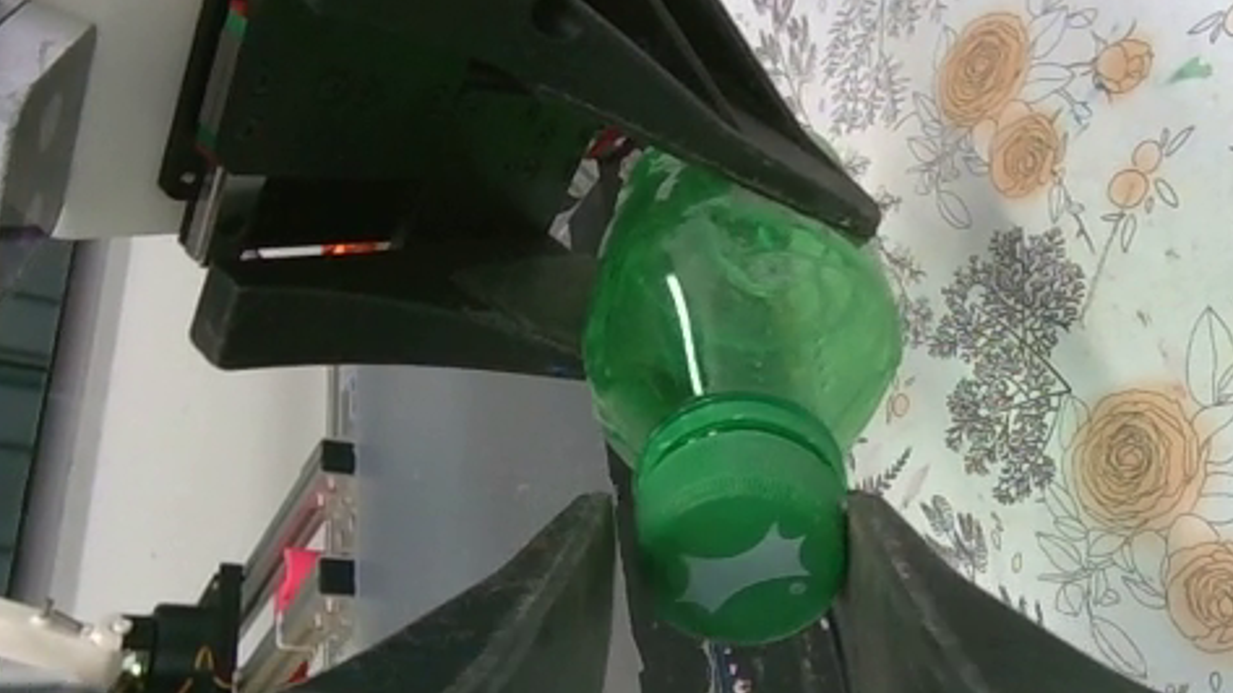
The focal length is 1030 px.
Which vertical direction in the frame gets the green plastic screw cap at [741, 488] over to the green bottle at [741, 350]? Return JSON.
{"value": "up"}

Is the green bottle at [741, 350] under 11 centimetres wide? Return JSON.
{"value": true}

